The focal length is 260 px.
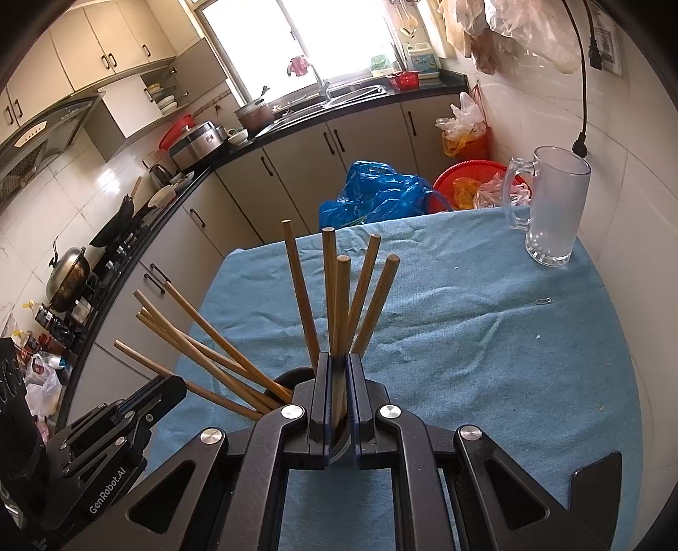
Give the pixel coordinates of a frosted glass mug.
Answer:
(551, 207)

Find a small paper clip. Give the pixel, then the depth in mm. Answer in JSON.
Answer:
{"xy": [543, 301], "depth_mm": 249}

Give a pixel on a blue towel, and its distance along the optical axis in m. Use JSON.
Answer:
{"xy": [466, 339], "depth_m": 0.266}

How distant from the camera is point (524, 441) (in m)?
0.173

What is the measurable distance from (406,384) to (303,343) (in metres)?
0.149

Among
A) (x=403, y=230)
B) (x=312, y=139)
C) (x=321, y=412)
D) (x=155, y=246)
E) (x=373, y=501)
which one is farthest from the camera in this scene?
(x=312, y=139)

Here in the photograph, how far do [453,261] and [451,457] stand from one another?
1.063 ft

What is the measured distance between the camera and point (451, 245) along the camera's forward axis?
0.361m

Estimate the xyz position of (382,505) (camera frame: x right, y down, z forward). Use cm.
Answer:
(4.6, 20.7, 18.8)

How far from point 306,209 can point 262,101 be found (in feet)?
2.618

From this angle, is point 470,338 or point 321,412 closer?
point 321,412

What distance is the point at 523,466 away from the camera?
0.512ft

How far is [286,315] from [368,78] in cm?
164.9

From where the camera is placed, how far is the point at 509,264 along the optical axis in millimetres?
302

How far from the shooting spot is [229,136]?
1.447 m

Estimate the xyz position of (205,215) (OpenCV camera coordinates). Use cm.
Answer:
(-69.6, -41.3, 123.7)

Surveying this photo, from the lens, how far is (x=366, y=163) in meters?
0.748

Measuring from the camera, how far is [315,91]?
55.14 inches

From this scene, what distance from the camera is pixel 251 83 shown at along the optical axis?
133.9 cm

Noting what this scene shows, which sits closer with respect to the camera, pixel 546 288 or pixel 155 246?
pixel 546 288
